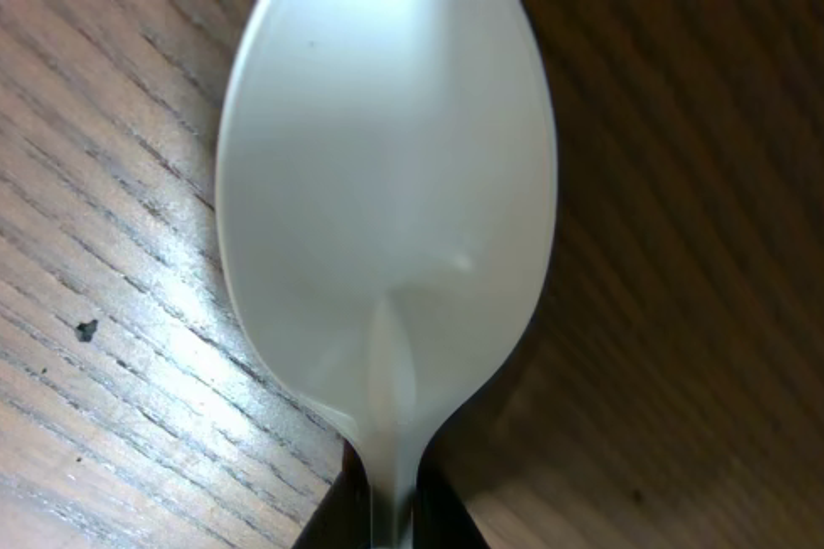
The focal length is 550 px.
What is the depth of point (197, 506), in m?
0.098
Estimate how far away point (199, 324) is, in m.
0.080
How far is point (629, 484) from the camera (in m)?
0.096
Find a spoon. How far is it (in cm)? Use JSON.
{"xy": [386, 154], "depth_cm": 6.7}
